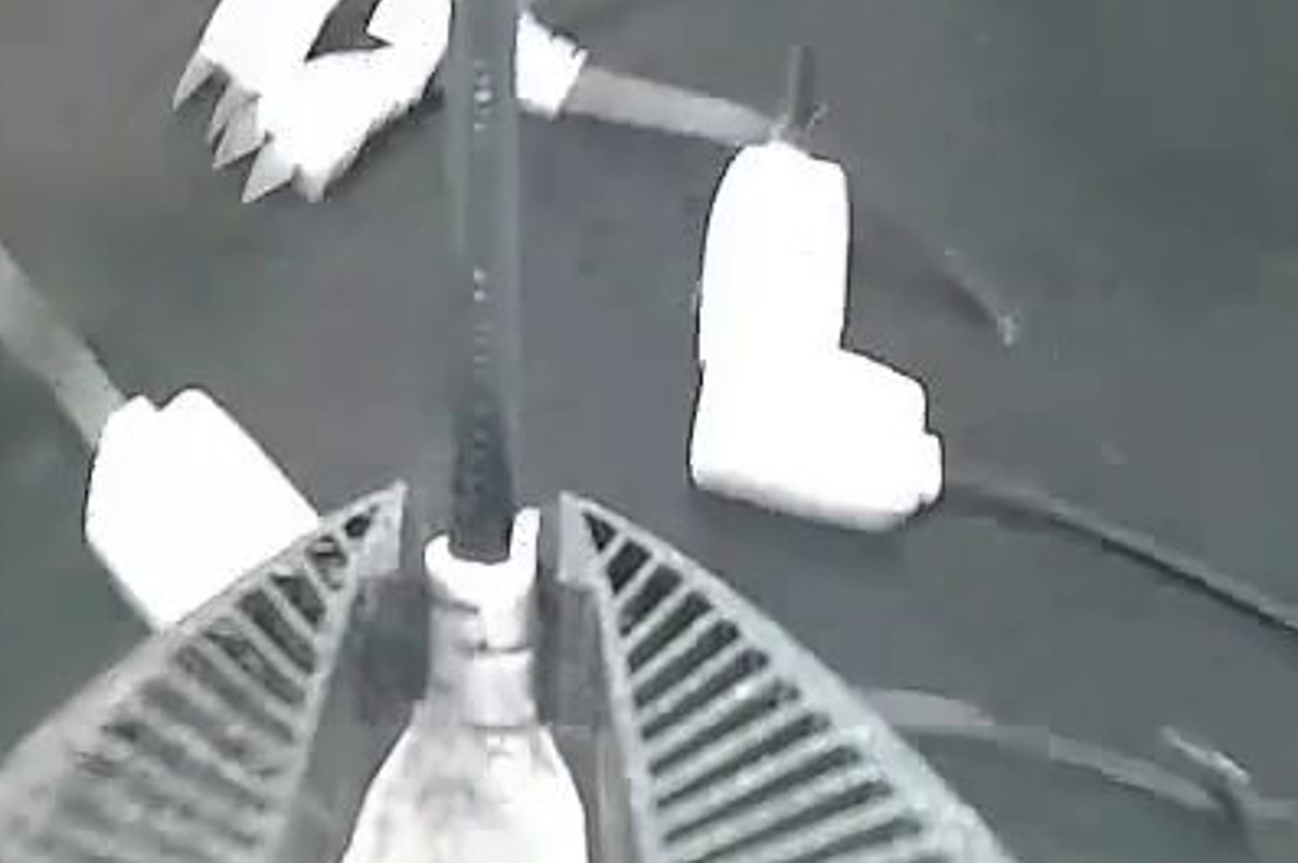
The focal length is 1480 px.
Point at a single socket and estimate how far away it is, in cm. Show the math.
Location: (191, 498)
Edges: (96, 557), (253, 440)
Apparent span = sqrt((253 - 96)^2 + (557 - 440)^2) = 196 px
Actual span: about 3.8 cm
Distance from the camera = focal length * actual span / apparent span = 1480 * 3.8 / 196 = 28.7 cm
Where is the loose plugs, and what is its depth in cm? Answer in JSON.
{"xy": [302, 63], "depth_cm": 35.0}
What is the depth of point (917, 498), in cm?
33.4
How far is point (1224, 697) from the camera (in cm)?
33.4
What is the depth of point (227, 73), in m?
0.35
